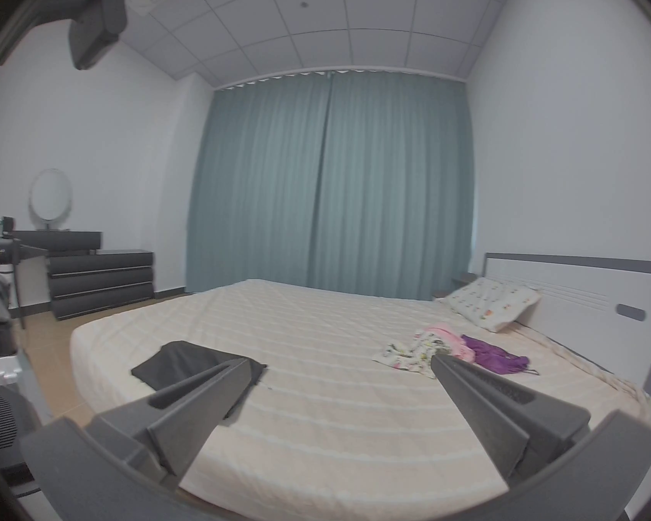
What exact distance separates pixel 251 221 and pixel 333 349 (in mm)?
1841

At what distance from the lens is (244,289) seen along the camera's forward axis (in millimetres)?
1384

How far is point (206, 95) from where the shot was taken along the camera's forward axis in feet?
6.690

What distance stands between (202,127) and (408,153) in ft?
8.724

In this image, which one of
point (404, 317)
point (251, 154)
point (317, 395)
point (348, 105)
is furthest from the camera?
point (251, 154)

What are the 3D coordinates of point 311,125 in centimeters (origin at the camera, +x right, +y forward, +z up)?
(-16.3, 193.3, 146.9)

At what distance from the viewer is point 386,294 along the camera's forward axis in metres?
1.881

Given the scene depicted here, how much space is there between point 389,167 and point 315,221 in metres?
0.914

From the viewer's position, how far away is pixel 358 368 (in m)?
0.569

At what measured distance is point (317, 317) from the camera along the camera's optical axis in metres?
1.000

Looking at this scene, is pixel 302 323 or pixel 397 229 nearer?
pixel 302 323

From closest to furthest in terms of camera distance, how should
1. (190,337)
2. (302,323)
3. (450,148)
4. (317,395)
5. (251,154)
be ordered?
(317,395)
(190,337)
(302,323)
(450,148)
(251,154)

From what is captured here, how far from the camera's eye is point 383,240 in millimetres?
1863

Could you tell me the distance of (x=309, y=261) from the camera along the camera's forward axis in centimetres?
200.2

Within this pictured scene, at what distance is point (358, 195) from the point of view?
74.08 inches

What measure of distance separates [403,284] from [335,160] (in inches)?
55.84

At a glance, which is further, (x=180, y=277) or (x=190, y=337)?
(x=180, y=277)

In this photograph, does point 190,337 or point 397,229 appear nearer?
point 190,337

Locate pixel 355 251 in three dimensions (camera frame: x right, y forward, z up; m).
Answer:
(0.287, 1.919, 0.084)

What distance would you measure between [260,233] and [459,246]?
81.58 inches

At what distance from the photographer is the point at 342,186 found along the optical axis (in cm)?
190.7

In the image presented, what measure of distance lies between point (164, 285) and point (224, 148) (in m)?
1.829

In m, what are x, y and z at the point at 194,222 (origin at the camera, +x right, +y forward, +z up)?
(-1.688, 2.278, 0.487)
